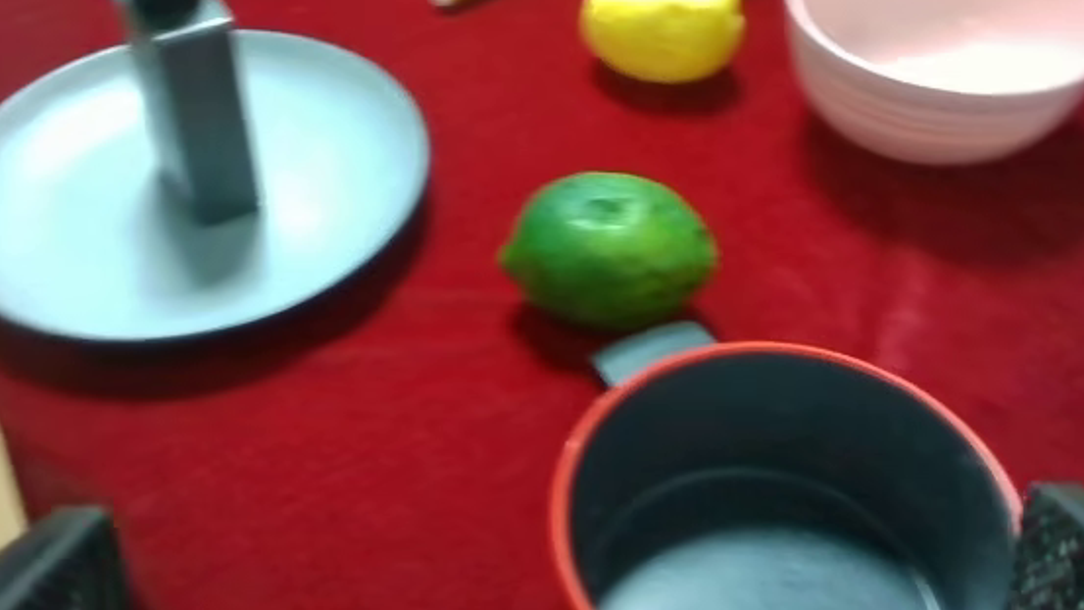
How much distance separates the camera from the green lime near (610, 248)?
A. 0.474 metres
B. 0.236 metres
A. 0.474 metres
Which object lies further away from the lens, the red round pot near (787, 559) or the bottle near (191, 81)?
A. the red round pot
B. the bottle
B. the bottle
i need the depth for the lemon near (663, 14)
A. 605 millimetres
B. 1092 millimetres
A. 605 millimetres
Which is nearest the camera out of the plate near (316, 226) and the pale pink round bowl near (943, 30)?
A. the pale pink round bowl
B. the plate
B. the plate
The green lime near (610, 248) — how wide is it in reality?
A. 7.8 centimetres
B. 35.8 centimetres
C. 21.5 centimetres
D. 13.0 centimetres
A. 7.8 centimetres
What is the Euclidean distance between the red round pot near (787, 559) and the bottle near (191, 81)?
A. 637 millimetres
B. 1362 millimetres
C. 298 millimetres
C. 298 millimetres
